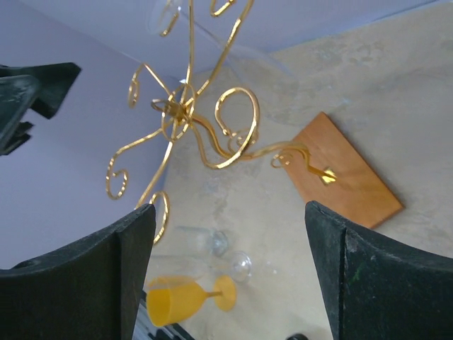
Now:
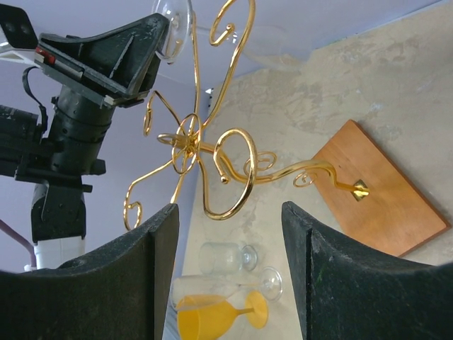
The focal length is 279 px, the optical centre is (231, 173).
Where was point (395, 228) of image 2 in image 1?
[358, 209]
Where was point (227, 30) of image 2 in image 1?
[229, 2]
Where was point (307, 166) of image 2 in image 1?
[285, 146]
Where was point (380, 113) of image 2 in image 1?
[348, 107]
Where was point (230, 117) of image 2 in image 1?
[205, 107]
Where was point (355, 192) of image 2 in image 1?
[324, 178]
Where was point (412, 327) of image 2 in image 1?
on the gripper
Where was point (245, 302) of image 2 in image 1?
[214, 286]
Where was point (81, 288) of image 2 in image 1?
on the gripper
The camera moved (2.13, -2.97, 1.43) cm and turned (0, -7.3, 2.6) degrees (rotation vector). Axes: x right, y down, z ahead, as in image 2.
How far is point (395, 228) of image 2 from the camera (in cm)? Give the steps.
In image 1: (358, 209)
Lens distortion: small
Corrected for the turn = (358, 209) rotated by (0, 7.3, -2.6) degrees = (405, 205)
Parallax in y = 205 - 228 = -23 px
Pixels from centre = 205 - 173 = 32 px
Depth = (focal length · move down - pixels from centre · move ahead) / parallax = (279 · (-2.97) - 32 · 1.43) / (-23) = (-828.63 - 45.76) / (-23) = -874.39 / (-23) = 38.0 cm
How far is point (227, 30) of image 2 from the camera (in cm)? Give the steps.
In image 1: (229, 2)
Lens distortion: small
Corrected for the turn = (229, 2) rotated by (0, 7.3, -2.6) degrees = (257, 1)
Parallax in x = 257 - 227 = 30 px
Pixels from centre = 257 - 231 = 26 px
Depth = (focal length · move right - pixels from centre · move ahead) / parallax = (279 · 2.13 - 26 · 1.43) / 30 = (594.27 - 37.18) / 30 = 557.09 / 30 = 18.6 cm
